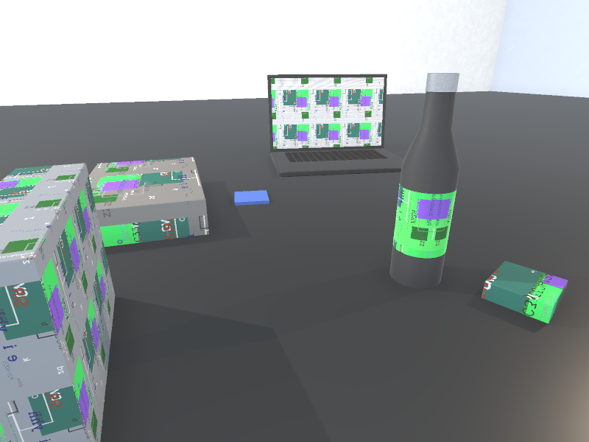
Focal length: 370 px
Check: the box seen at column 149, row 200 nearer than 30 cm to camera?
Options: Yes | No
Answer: No
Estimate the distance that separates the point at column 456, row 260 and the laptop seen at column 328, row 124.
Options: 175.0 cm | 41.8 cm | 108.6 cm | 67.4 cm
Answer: 67.4 cm
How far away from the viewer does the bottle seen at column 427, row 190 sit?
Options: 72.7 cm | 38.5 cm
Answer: 38.5 cm
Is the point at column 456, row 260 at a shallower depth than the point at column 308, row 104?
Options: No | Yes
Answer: Yes
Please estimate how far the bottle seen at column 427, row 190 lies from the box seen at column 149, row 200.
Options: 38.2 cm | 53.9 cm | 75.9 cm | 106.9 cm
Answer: 38.2 cm
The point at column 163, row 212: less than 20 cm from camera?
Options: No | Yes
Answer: No
